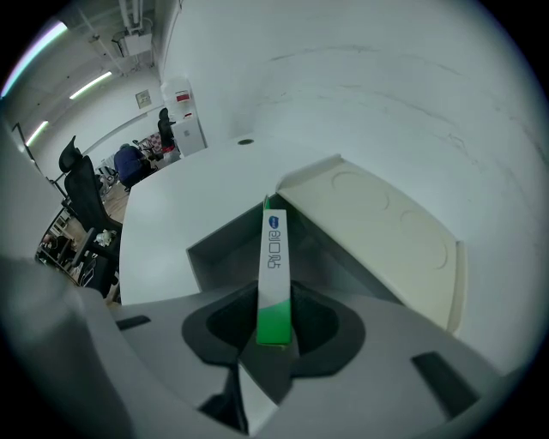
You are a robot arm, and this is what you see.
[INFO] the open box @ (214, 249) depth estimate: 14.2 centimetres.
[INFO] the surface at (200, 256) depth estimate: 13.3 centimetres.
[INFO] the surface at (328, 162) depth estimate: 18.0 centimetres.
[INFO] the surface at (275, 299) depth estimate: 8.8 centimetres.
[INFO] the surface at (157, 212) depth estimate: 23.6 centimetres.
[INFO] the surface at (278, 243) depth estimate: 10.8 centimetres.
